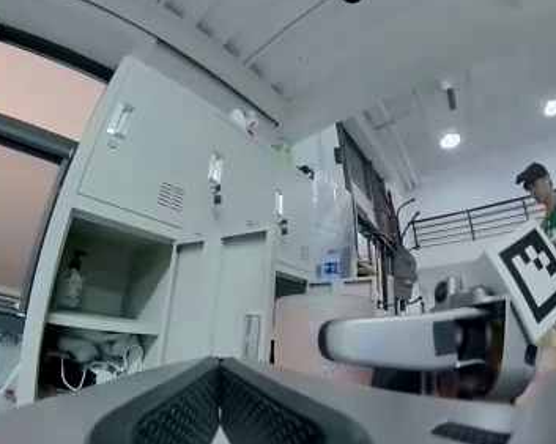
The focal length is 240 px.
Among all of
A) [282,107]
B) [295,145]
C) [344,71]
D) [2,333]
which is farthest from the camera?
[295,145]

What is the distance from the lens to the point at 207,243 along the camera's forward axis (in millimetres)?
463

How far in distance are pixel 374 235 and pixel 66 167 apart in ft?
15.39

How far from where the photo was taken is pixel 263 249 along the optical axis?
0.41 meters

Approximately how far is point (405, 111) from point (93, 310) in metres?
5.71

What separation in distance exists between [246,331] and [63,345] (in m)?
0.50

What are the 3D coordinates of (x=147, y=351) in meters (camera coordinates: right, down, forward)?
(-0.308, 0.324, 0.471)

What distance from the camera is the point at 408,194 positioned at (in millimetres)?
6655

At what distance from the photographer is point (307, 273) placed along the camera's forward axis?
0.94 meters

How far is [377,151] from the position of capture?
17.682 ft

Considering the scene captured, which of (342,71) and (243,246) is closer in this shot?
(243,246)

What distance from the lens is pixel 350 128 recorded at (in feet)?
15.68

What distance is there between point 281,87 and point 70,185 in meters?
1.84

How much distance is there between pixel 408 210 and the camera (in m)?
6.48

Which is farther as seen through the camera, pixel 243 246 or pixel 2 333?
pixel 2 333

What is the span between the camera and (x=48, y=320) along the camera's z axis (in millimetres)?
282

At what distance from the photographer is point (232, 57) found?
1.51m

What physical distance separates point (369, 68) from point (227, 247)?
176.1cm

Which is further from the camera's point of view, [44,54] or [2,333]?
[44,54]

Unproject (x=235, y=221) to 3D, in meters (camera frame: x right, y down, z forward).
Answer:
(-0.121, -0.003, 0.681)

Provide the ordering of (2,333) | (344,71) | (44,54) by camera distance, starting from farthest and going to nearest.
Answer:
(344,71) → (44,54) → (2,333)

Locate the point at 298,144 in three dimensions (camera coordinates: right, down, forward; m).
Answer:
(0.201, -0.709, 2.198)

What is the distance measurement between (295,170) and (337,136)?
243.6cm
